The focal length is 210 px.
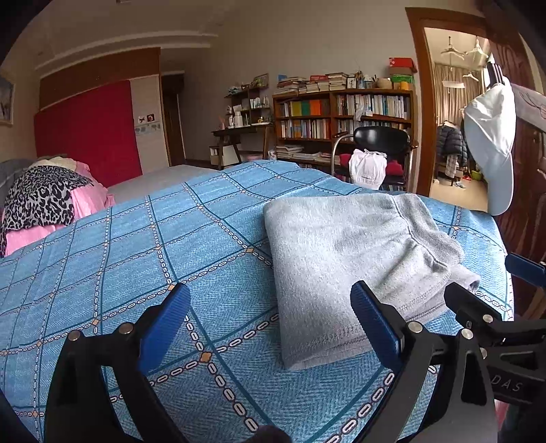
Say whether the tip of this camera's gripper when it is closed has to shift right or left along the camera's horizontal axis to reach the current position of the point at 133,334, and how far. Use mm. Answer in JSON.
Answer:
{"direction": "left", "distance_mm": 51}

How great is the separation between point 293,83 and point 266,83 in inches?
28.80

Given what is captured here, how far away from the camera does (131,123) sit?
250.4 cm

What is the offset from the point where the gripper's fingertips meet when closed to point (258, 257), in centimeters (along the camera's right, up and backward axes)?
(-1.6, -1.2, -16.6)

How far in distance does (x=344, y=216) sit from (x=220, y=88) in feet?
13.07

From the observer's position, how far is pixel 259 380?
0.430ft

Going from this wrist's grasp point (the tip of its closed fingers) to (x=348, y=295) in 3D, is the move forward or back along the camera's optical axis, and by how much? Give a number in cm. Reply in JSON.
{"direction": "forward", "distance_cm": 2.5}

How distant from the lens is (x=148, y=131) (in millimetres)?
3001

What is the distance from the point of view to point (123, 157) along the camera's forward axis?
2.58 metres

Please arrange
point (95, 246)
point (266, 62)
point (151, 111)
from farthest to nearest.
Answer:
point (151, 111) → point (266, 62) → point (95, 246)

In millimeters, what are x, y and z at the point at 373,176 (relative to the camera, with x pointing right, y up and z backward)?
(615, 287, -1117)

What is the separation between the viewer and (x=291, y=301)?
0.515ft

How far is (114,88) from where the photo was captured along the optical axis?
2061 millimetres

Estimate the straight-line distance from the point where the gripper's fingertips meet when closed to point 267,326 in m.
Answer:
0.09

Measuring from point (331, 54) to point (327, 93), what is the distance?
20.21 inches

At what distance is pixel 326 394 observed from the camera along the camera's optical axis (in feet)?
0.36

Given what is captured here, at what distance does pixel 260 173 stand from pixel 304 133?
1838mm

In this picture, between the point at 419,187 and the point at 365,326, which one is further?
the point at 419,187

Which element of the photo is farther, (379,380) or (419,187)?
(419,187)

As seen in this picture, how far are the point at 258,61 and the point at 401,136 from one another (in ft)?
7.78

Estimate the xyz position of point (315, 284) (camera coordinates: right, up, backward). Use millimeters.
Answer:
(36, -47, -160)

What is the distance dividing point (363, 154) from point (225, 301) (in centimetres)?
125.1

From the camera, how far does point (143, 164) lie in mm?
3006

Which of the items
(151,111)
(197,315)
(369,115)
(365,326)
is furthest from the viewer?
(151,111)

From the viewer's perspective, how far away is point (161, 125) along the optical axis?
317.4 centimetres

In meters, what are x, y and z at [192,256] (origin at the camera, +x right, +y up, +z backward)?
(-0.121, -0.049, -0.313)

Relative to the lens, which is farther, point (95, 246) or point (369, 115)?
point (369, 115)
